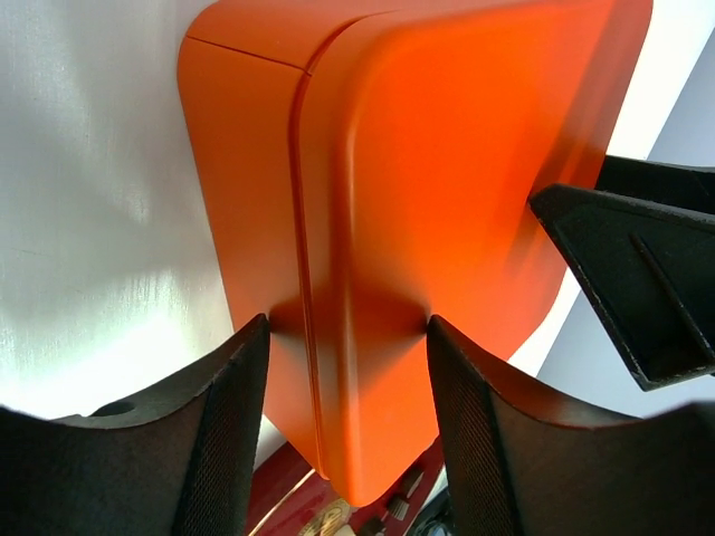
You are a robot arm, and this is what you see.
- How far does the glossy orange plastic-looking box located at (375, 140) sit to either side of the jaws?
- 7 millimetres right
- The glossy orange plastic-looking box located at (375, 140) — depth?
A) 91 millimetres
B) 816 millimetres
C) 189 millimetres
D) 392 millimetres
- A)
